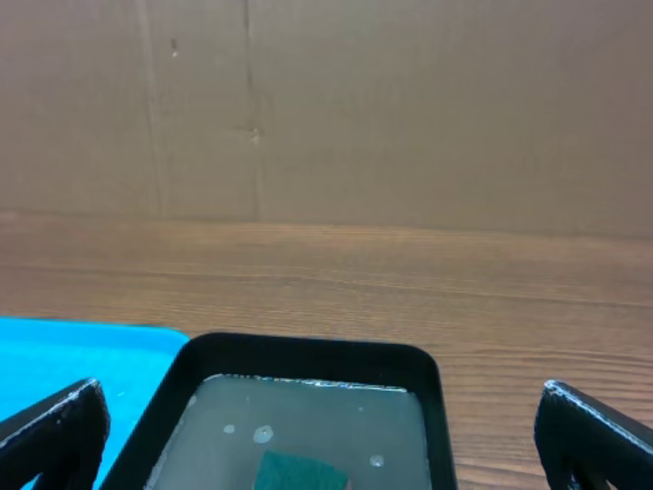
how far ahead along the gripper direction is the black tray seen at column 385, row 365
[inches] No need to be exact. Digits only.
8
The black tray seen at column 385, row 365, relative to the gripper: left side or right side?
right
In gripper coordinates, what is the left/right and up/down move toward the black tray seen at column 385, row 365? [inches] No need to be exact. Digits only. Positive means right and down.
(2, 6)
